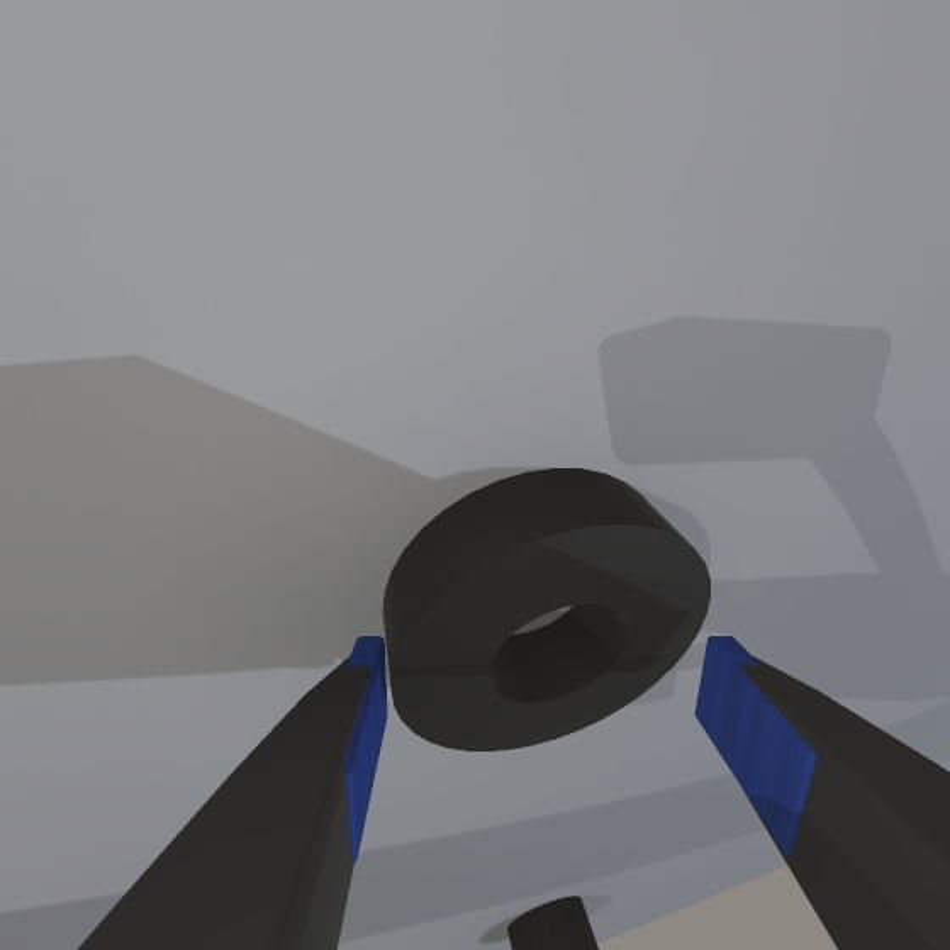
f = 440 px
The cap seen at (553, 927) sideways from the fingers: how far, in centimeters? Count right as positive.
+3.4
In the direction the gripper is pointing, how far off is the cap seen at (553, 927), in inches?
4.1
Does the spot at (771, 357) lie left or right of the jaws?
right
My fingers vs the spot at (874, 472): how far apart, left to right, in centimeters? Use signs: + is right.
+9.4
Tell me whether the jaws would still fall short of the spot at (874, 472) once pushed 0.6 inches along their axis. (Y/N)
Y
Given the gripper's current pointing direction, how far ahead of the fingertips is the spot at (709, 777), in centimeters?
9.4
